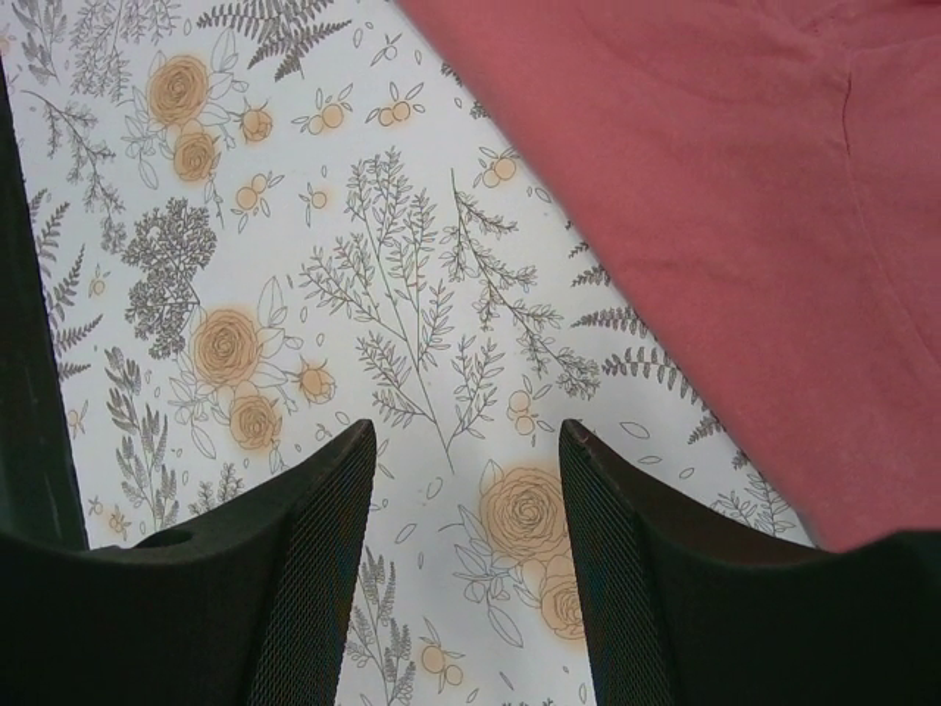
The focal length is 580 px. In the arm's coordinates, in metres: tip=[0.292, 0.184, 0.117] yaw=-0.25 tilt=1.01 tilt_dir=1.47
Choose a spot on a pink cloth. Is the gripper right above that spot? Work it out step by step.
Pink cloth: at (740, 150)
Spot straight below the gripper: (526, 430)
Offset right in the image ≈ 0.089 m
Offset up in the image ≈ 0.112 m
Image right, in the arm's axes = (cos(yaw), sin(yaw)) = (cos(-0.25), sin(-0.25)) = (0.969, -0.247)
Image up, in the arm's axes = (-sin(yaw), cos(yaw)) = (0.247, 0.969)
Move = offset right × image right + offset up × image up = 0.089 × (0.969, -0.247) + 0.112 × (0.247, 0.969) = (0.114, 0.087) m
Target = tip + move = (0.292, 0.184) + (0.114, 0.087) = (0.406, 0.271) m
Distance to move = √(0.114² + 0.087²) = 0.143 m
Lined up (within 0.02 m)? 0.143 ≥ 0.02, so no
